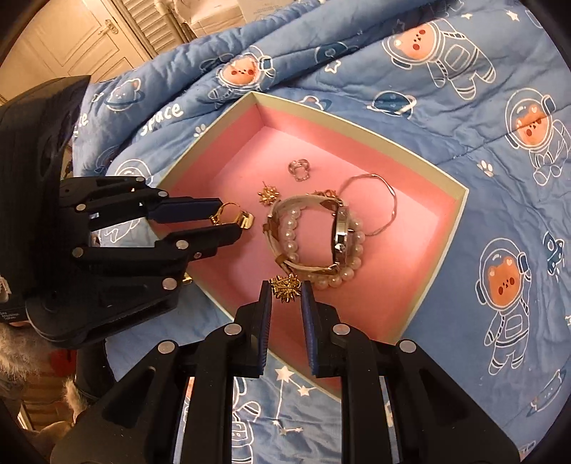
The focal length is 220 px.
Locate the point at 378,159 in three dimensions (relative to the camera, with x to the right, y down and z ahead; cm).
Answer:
(7.1, -5.4, 15.0)

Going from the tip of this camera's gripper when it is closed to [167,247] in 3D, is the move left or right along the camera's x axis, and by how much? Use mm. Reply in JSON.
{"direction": "left", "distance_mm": 65}

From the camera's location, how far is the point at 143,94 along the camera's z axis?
194 mm

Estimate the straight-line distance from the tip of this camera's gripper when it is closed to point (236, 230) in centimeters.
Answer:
5.4

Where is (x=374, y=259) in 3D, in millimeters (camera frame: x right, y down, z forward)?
(66, 21, 151)

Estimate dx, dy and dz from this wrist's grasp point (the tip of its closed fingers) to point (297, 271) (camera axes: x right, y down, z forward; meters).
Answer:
(0.007, -0.009, 0.015)

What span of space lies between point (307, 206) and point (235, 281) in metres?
0.083

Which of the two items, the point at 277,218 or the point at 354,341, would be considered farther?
the point at 277,218

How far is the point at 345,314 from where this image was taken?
14.2 centimetres

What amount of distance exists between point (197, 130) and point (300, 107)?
0.139 m

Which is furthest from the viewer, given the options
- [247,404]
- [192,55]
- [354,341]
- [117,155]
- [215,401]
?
[117,155]

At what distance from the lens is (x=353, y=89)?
20.1 centimetres

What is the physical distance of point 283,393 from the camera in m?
0.129

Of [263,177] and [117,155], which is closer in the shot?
[263,177]

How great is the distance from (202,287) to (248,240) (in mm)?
66

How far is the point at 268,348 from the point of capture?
100mm

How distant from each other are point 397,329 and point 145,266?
133mm

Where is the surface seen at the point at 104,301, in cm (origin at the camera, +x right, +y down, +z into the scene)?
(-8.0, 3.1, 6.9)

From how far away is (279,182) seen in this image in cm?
18.9

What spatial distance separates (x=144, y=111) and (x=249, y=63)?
5.89 inches

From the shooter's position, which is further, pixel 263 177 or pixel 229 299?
pixel 263 177

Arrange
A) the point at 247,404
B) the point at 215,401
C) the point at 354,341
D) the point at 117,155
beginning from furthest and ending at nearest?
1. the point at 117,155
2. the point at 247,404
3. the point at 354,341
4. the point at 215,401

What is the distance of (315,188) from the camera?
17.9 centimetres

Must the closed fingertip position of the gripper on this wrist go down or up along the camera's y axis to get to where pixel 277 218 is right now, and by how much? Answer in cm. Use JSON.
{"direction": "up", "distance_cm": 4.5}

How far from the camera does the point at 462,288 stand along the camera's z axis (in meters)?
0.123

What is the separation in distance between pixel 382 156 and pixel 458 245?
0.309ft

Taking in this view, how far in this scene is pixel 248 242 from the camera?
0.176 m
